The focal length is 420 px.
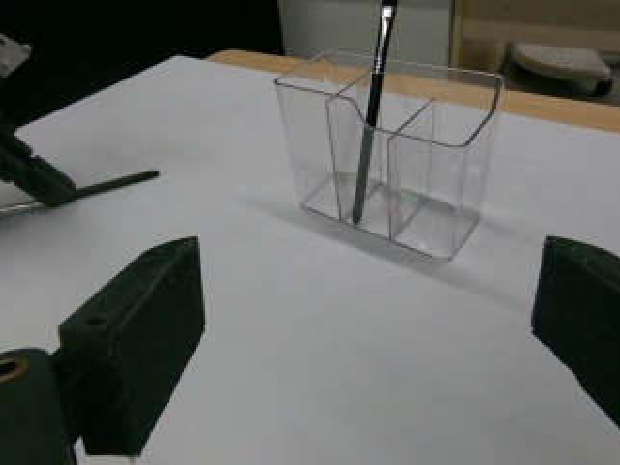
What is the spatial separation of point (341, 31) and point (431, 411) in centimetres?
163.7

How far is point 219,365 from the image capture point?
0.234 meters

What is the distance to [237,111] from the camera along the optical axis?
0.480 m

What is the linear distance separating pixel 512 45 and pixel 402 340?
6.475 feet

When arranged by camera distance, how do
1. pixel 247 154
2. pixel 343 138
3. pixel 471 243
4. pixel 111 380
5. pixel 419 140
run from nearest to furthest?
1. pixel 111 380
2. pixel 419 140
3. pixel 343 138
4. pixel 471 243
5. pixel 247 154

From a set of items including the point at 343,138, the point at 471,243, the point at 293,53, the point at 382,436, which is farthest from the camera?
the point at 293,53

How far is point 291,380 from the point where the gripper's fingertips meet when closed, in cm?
13.1

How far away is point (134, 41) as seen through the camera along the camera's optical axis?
1342 millimetres

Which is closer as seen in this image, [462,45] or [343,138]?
[343,138]

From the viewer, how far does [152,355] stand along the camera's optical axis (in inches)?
2.90

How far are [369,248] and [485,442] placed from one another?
13.7 centimetres

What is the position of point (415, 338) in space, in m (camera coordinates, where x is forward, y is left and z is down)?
(0.229, -0.058, 0.058)

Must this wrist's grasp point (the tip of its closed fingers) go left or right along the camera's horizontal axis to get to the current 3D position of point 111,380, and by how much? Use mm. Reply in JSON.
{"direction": "left", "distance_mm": 44}

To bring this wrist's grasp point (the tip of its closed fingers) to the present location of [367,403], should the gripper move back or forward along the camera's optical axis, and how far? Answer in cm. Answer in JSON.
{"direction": "forward", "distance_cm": 9.3}

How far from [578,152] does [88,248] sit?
15.75 inches

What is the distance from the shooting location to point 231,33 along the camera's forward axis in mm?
1582

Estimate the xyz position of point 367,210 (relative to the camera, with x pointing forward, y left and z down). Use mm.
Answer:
(281, -39, -15)

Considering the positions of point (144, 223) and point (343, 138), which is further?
point (144, 223)

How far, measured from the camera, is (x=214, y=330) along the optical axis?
253mm

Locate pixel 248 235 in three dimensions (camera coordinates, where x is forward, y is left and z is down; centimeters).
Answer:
(31.4, 4.5, 0.2)

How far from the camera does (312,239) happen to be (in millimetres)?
301

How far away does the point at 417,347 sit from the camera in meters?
0.224

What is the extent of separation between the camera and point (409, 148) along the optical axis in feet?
0.744

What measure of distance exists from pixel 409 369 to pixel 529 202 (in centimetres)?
16.5

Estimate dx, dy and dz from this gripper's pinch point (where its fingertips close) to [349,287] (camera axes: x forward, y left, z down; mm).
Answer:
(151, -11, 26)

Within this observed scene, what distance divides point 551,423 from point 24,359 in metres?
0.206

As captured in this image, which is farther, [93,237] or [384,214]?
[93,237]
